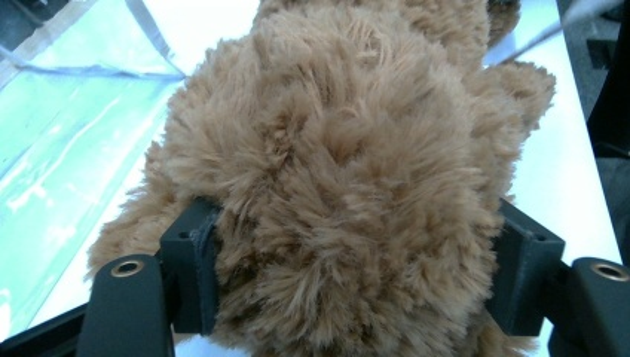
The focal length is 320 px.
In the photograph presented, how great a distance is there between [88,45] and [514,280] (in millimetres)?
409

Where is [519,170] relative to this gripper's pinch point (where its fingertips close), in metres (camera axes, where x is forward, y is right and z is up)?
(0.090, 0.120, 0.013)

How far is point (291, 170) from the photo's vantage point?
78 millimetres

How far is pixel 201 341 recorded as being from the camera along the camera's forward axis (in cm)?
16.9

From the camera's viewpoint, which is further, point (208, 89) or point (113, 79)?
point (113, 79)

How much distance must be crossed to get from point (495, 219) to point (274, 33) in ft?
0.246

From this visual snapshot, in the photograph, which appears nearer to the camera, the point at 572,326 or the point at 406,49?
the point at 572,326

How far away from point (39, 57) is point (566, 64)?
1.591ft

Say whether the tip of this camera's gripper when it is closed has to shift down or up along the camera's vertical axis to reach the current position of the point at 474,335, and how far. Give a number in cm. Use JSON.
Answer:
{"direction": "down", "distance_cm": 3.2}

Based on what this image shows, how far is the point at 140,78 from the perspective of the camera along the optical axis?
0.979 feet

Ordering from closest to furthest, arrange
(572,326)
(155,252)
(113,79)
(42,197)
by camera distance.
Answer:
(572,326) < (155,252) < (42,197) < (113,79)

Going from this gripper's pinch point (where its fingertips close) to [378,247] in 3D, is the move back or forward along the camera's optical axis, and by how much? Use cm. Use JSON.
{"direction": "back", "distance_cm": 4.1}

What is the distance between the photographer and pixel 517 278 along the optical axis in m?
0.071

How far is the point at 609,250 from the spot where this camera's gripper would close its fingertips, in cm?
16.2

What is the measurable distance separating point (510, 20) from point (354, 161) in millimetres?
214

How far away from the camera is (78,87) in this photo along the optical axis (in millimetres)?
302

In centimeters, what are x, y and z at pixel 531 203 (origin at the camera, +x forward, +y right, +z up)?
(19.1, 12.9, -1.4)

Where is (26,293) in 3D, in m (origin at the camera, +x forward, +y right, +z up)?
(0.196, -0.177, -0.070)

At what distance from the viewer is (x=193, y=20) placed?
13.52 inches

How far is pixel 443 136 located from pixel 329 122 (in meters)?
0.027

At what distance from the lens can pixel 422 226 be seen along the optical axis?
0.236 ft

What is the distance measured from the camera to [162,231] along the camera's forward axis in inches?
3.42

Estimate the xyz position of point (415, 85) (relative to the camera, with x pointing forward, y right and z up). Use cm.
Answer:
(7.9, 2.5, 2.3)

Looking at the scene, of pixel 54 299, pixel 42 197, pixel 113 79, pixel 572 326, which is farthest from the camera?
pixel 113 79

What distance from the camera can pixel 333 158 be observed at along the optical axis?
7.7 cm

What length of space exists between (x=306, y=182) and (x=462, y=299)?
1.73 inches
